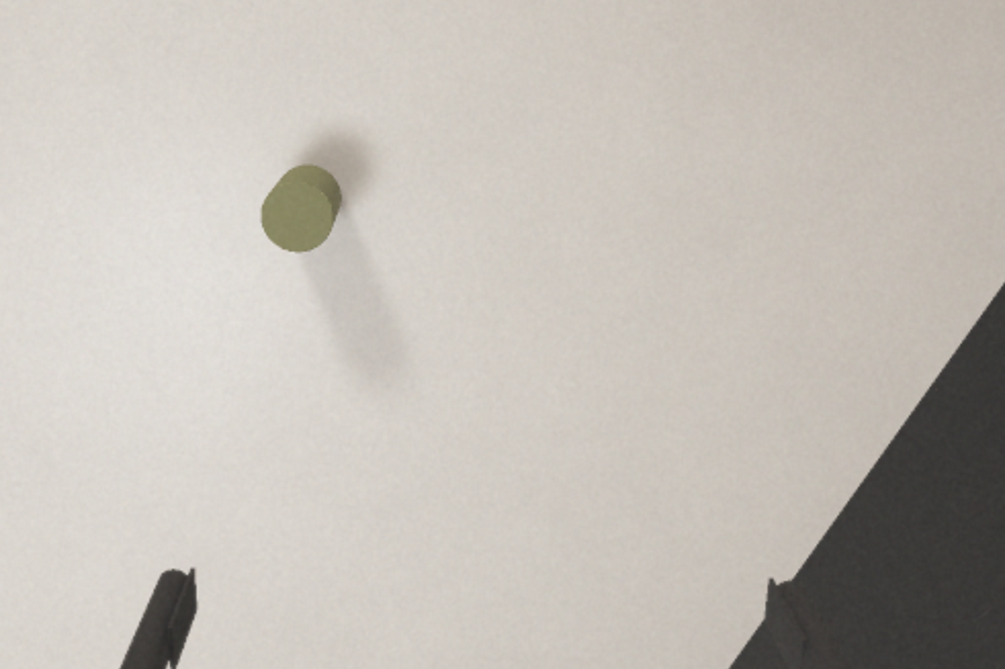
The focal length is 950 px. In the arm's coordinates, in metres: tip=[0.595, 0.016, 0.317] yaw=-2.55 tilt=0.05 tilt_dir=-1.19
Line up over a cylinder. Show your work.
Cylinder: at (301, 209)
Where the gripper would land: (446, 251)
Error right in the image ≈ -0.057 m
Error up in the image ≈ 0.026 m
Image right, in the arm's axes = (cos(yaw), sin(yaw)) = (cos(-2.55), sin(-2.55)) = (-0.830, -0.558)
Image up, in the arm's axes = (-sin(yaw), cos(yaw)) = (0.558, -0.830)
Move = error right × image right + error up × image up = -0.057 × (-0.830, -0.558) + 0.026 × (0.558, -0.830) = (0.062, 0.010) m
New position = tip + move = (0.595, 0.016) + (0.062, 0.010) = (0.657, 0.026) m
Distance to move = √(0.062² + 0.010²) = 0.063 m
Lined up before moving (within 0.02 m)? 0.063 ≥ 0.02, so no
